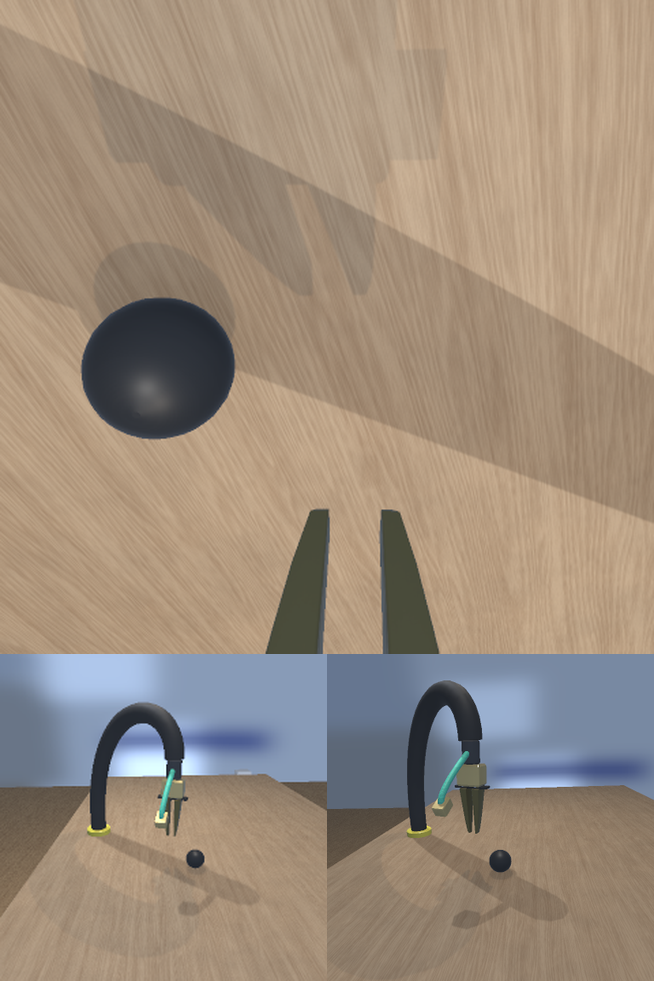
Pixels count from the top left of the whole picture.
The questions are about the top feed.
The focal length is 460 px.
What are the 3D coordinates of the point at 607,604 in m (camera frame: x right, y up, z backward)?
(0.212, -0.211, -0.335)

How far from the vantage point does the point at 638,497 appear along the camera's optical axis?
27.2 cm

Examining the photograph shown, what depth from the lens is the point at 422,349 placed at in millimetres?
219

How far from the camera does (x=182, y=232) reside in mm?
192

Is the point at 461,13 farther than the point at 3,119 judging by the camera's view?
No

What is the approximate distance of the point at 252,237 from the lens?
19.2 centimetres

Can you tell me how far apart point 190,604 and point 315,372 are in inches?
8.96

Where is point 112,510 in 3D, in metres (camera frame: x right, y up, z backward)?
(-0.127, -0.109, -0.284)

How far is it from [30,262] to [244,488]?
15.9 centimetres

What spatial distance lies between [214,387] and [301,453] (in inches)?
3.75

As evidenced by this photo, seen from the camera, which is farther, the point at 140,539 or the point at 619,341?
the point at 140,539

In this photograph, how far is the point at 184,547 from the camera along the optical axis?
303 mm

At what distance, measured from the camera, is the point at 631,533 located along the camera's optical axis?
0.29m

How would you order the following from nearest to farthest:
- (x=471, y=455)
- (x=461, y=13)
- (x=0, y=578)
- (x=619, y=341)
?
(x=461, y=13)
(x=619, y=341)
(x=471, y=455)
(x=0, y=578)

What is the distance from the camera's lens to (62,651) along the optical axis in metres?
0.38

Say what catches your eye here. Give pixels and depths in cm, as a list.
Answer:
- ball [158, 368]: 16.5 cm

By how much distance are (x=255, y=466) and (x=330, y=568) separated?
10.9cm

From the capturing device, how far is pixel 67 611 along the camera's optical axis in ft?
1.13
